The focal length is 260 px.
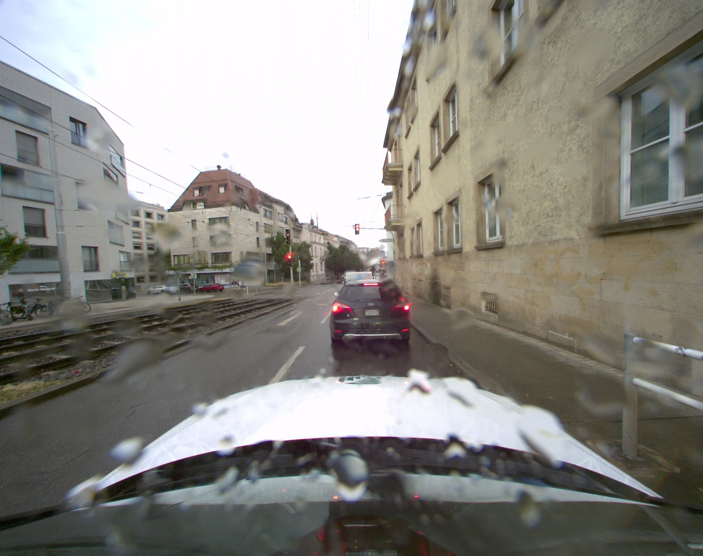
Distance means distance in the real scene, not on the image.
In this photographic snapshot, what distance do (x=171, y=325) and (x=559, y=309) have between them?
12004mm

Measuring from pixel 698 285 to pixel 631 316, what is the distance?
79 cm

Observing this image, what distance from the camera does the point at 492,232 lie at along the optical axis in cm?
745

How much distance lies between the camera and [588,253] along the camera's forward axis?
3957mm

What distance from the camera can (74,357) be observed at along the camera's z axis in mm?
5495

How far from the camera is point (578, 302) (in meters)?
4.18

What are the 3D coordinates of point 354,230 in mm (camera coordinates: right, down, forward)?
(-173, -4151, 24385)

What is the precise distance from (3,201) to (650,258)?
113 feet

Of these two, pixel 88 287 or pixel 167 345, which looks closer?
pixel 167 345

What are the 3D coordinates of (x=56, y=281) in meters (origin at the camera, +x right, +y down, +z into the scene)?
(-25.40, 0.42, 22.27)

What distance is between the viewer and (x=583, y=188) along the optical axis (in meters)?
3.98

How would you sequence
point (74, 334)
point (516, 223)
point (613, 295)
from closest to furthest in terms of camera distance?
point (613, 295), point (516, 223), point (74, 334)

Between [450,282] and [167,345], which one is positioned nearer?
[167,345]

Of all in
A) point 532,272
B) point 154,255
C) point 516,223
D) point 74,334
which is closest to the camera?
point 532,272

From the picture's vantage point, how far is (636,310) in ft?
10.8

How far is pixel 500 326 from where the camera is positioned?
254 inches

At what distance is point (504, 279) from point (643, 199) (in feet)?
9.31

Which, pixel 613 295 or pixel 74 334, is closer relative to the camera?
pixel 613 295

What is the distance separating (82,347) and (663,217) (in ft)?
37.9

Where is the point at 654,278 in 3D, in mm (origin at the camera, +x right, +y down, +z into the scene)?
(3502, 25, 3086)

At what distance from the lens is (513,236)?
5.80 m

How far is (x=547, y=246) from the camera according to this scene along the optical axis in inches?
188

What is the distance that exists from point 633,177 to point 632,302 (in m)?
1.78
